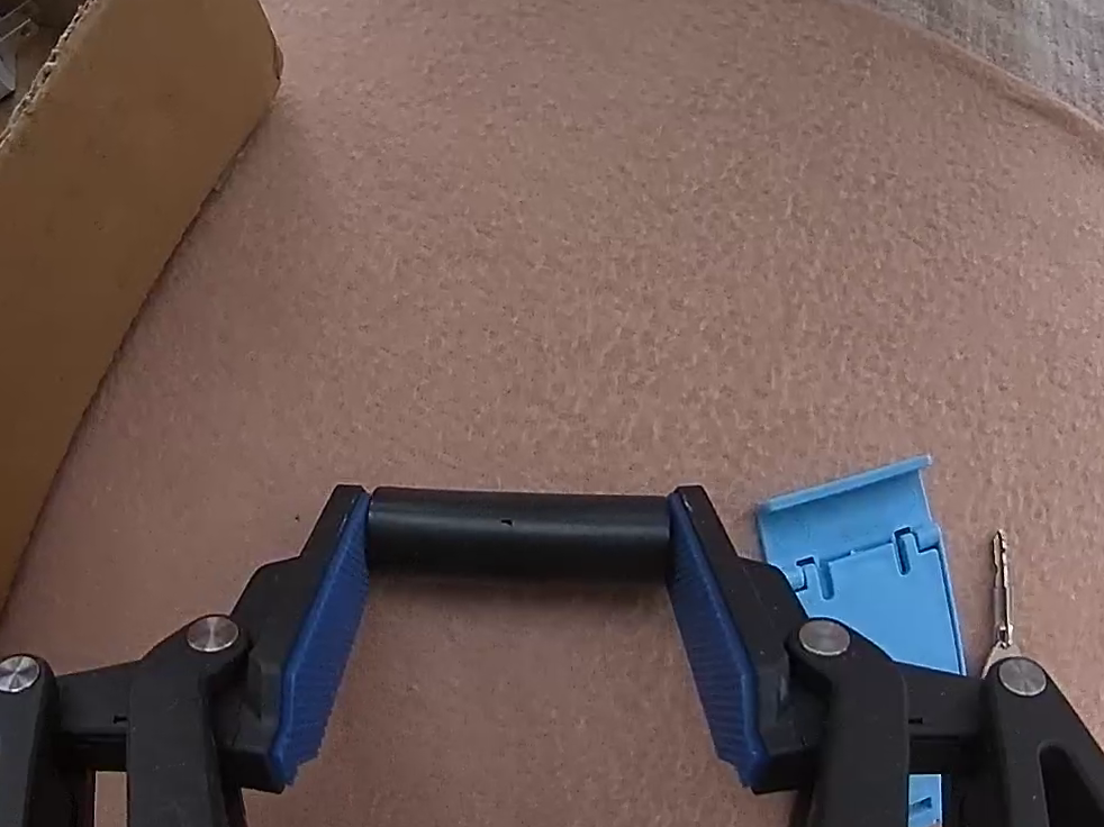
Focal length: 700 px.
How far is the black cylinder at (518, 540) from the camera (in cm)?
12.1
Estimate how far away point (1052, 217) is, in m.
0.140
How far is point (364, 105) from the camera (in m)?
0.161
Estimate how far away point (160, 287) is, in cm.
14.7
